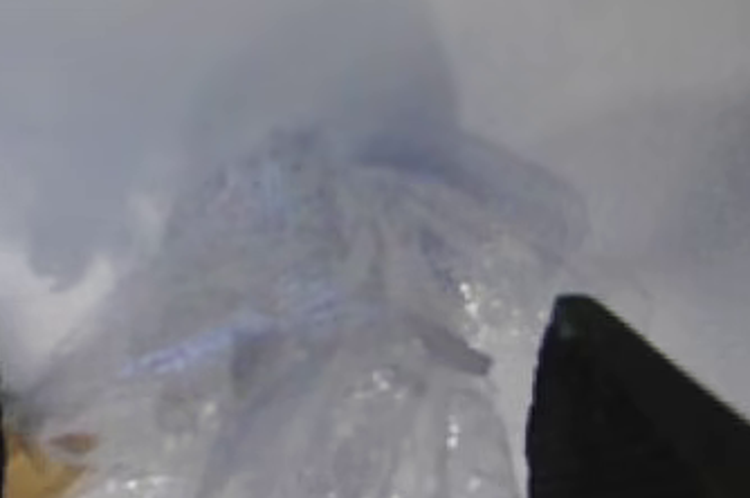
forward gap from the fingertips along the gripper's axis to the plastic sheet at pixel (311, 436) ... 0.7 inches
